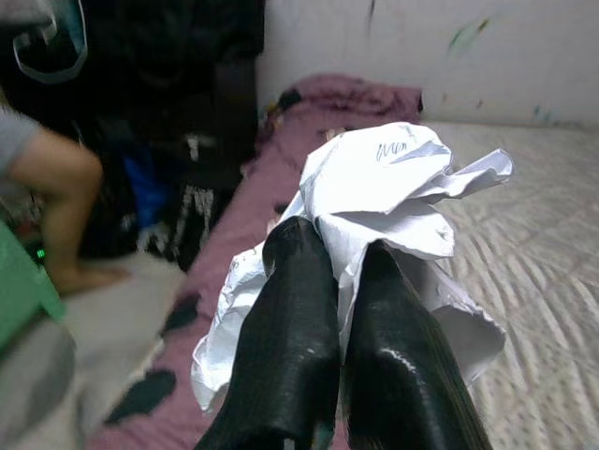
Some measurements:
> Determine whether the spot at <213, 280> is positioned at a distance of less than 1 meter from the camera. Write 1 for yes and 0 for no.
1
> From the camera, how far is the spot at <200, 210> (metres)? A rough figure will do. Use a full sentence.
Relative to the camera, the spot at <200, 210> sits at a depth of 1.13 meters.
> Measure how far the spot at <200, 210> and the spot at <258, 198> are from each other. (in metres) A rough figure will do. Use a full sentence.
Measured point to point, the spot at <200, 210> and the spot at <258, 198> are 0.35 meters apart.
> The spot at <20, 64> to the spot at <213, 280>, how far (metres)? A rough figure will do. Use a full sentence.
A string stretched from the spot at <20, 64> to the spot at <213, 280> would measure 0.89 meters.
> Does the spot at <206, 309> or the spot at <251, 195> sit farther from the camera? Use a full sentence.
Out of the spot at <206, 309> and the spot at <251, 195>, the one further from the camera is the spot at <251, 195>.
